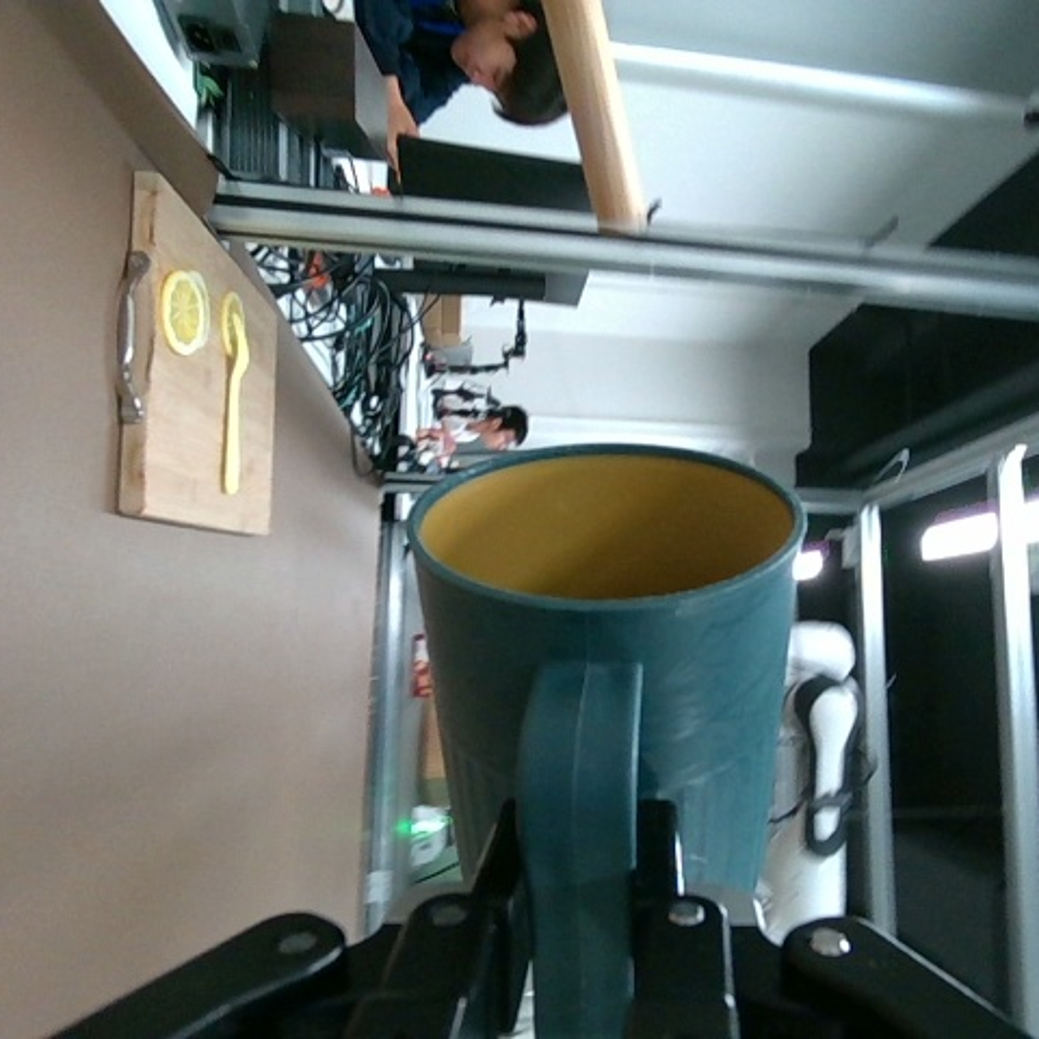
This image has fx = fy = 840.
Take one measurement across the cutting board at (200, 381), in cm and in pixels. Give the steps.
Actual span ≈ 23.6 cm
Endpoints: (194, 524), (207, 230)
Apparent span = √((207 − 194)² + (524 − 230)²) = 294 px
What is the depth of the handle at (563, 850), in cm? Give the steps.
Actual span ≈ 1.6 cm
Endpoints: (522, 849), (635, 852)
Apparent span = √((635 − 522)² + (852 − 849)²) = 113 px
Depth = focal length × actual span ÷ apparent span = 840 × 1.6 ÷ 113 = 11.9 cm
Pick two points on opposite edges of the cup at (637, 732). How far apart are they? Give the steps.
Actual span ≈ 6.2 cm
Endpoints: (446, 762), (780, 710)
Apparent span = √((780 − 446)² + (762 − 710)²) = 338 px
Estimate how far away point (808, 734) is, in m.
1.240
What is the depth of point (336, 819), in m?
1.443
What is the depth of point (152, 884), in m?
0.633
